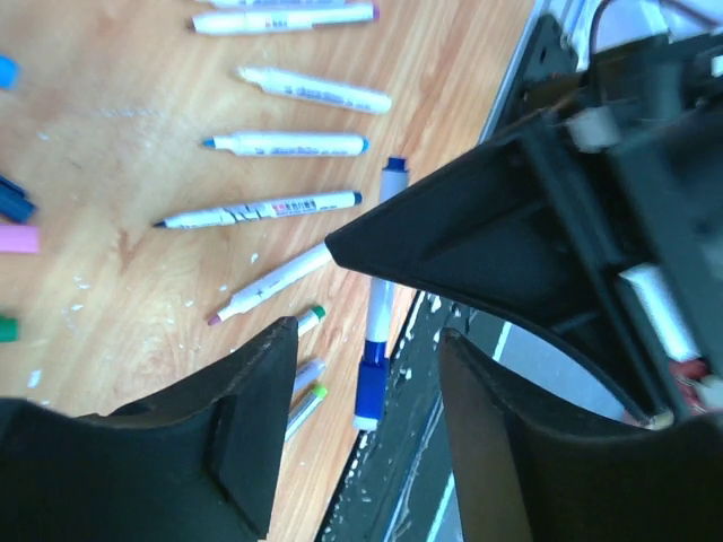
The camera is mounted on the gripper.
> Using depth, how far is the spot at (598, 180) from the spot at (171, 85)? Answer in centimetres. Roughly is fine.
The distance from the spot at (598, 180) to the spot at (171, 85) is 22 centimetres.
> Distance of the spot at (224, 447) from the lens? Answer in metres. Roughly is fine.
The z-distance from the camera to the spot at (224, 447) is 0.07 metres.
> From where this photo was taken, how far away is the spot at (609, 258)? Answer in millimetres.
In camera coordinates, the spot at (609, 258) has a depth of 122 millimetres.
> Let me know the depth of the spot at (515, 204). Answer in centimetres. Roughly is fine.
The spot at (515, 204) lies at roughly 14 centimetres from the camera.
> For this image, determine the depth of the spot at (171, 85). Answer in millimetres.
The spot at (171, 85) appears at a camera distance of 234 millimetres.
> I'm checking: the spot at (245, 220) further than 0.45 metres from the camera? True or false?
False.
